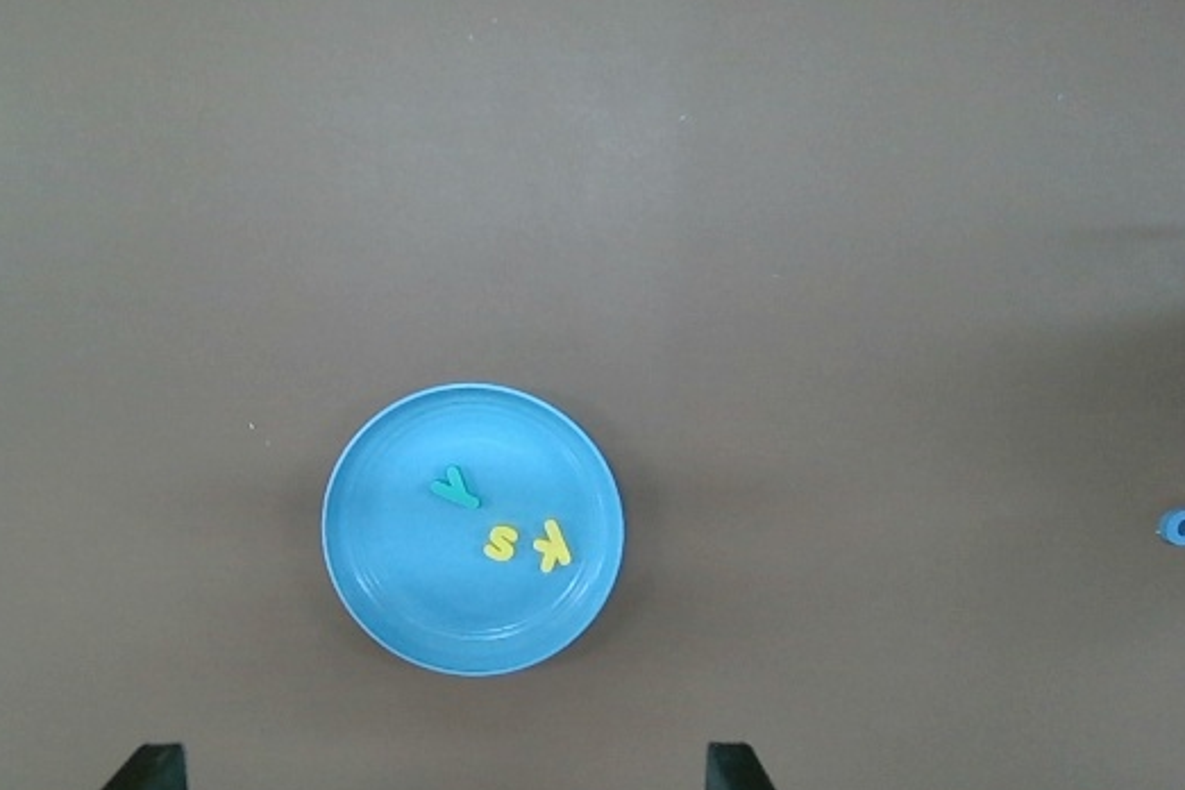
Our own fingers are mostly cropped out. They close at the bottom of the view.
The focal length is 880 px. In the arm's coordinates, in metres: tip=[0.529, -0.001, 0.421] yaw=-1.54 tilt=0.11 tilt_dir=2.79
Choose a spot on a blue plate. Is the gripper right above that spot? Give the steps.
Blue plate: at (475, 511)
Spot straight below the gripper: (514, 402)
Offset right in the image ≈ -0.028 m
Offset up in the image ≈ -0.075 m
Image right, in the arm's axes = (cos(yaw), sin(yaw)) = (cos(-1.54), sin(-1.54)) = (0.031, -1.000)
Image up, in the arm's axes = (-sin(yaw), cos(yaw)) = (1.000, 0.031)
Move = offset right * image right + offset up * image up = -0.028 * (0.031, -1.000) + (-0.075) * (1.000, 0.031) = (-0.076, 0.026) m
Target = tip + move = (0.529, -0.001) + (-0.076, 0.026) = (0.453, 0.025) m
Length of the move = sqrt((-0.076)^2 + 0.026^2) = 0.080 m
Lined up (within 0.02 m)? 0.080 >= 0.02, so no
